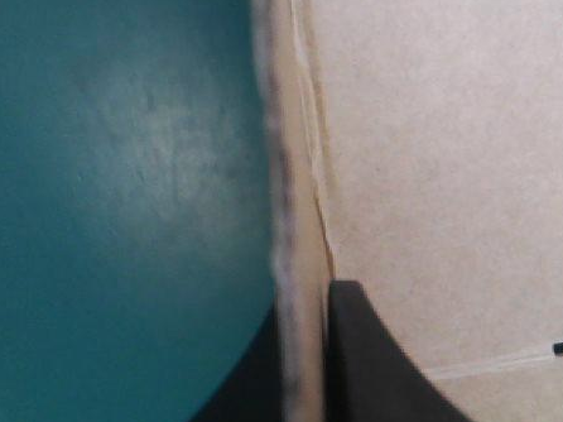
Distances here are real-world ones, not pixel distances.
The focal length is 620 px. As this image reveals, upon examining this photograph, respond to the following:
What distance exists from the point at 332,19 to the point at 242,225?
66mm

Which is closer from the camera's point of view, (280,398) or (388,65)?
(280,398)

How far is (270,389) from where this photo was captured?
0.083 m

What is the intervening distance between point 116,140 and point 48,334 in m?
0.072

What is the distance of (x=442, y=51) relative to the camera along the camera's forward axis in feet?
0.510

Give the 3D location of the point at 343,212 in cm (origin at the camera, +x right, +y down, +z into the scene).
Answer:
(1.8, 0.1, 17.8)

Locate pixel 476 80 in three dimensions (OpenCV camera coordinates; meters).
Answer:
(0.050, -0.034, 0.158)

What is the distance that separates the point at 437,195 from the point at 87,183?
0.329 feet

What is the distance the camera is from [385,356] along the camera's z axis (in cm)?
8.9

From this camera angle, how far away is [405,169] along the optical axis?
17.0 centimetres

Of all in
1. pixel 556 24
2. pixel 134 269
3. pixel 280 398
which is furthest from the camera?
pixel 134 269

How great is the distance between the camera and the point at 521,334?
0.186m

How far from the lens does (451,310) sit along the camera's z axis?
0.610 ft

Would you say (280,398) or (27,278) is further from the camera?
(27,278)

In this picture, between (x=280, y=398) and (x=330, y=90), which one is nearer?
(x=280, y=398)

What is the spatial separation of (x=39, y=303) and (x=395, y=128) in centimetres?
12.4

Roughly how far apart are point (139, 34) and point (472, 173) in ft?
0.319

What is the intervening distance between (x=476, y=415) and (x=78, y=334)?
0.421 ft

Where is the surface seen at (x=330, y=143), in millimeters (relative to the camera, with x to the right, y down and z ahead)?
(13, -19, 169)

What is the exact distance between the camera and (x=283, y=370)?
0.087m

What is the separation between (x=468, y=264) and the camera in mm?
180

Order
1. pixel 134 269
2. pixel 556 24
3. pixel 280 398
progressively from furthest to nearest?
pixel 134 269, pixel 556 24, pixel 280 398

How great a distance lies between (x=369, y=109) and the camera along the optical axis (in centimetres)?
16.4
